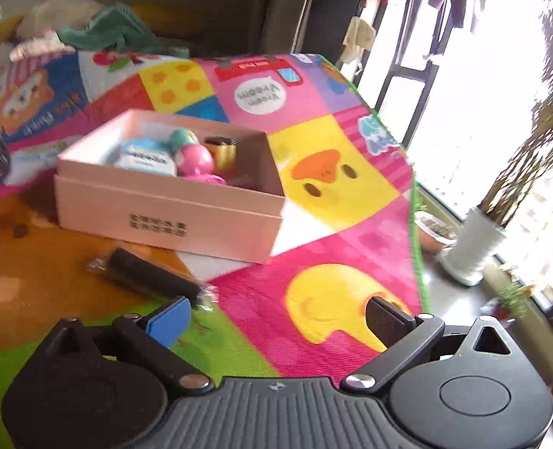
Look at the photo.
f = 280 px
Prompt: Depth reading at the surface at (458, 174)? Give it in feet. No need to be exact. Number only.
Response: 7

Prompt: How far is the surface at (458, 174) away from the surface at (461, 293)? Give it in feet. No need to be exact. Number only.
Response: 4

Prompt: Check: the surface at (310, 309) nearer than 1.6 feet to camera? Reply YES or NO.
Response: YES

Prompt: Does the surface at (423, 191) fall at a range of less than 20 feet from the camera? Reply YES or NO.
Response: YES

